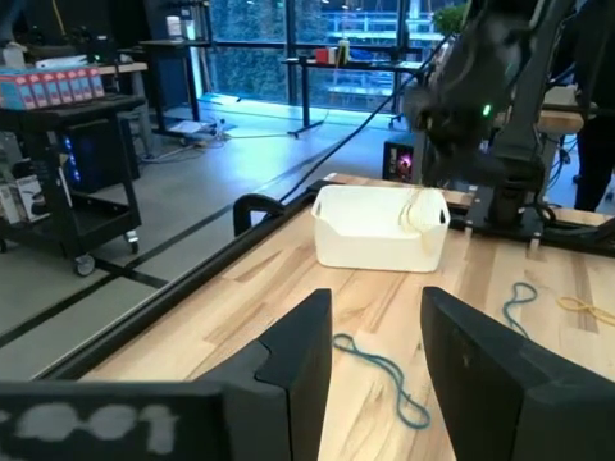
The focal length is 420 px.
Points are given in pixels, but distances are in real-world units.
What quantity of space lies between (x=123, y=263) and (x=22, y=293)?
17.62 inches

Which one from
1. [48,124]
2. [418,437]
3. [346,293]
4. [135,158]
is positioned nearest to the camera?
[418,437]

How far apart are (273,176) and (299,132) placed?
135.1cm

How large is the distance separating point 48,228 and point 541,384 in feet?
8.46

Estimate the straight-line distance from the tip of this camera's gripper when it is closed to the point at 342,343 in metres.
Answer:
0.37

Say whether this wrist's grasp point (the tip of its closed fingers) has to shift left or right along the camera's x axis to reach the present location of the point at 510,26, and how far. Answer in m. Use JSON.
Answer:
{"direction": "right", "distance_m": 0.179}

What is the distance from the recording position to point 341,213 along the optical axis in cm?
67.6

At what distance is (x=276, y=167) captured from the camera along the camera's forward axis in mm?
3748

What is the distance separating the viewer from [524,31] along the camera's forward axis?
1.289 ft

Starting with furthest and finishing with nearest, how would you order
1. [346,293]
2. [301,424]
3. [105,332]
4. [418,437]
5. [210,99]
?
1. [210,99]
2. [346,293]
3. [105,332]
4. [418,437]
5. [301,424]

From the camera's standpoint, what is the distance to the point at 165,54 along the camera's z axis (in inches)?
171.07

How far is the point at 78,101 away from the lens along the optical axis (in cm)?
187.2

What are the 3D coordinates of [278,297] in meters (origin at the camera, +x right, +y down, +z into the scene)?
(-0.036, 0.088, 0.547)

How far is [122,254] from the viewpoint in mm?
2359

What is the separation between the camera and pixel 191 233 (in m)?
2.58

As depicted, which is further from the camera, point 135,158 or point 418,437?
point 135,158

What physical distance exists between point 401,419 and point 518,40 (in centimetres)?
38.1

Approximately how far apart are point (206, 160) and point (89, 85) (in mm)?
1991

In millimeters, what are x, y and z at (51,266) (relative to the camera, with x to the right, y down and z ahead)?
(-1315, 190, 2246)

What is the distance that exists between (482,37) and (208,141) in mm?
4346

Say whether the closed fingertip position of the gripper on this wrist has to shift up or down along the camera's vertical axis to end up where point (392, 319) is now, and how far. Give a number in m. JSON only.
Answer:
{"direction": "down", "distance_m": 0.088}

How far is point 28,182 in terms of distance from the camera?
2.27 meters

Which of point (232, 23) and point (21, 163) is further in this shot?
point (232, 23)

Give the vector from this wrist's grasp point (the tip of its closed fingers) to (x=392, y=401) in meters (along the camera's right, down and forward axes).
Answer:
(0.062, 0.143, 0.280)

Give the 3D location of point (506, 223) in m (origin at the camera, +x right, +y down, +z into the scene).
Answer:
(0.340, -0.012, 0.680)

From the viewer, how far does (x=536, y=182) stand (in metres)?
0.62
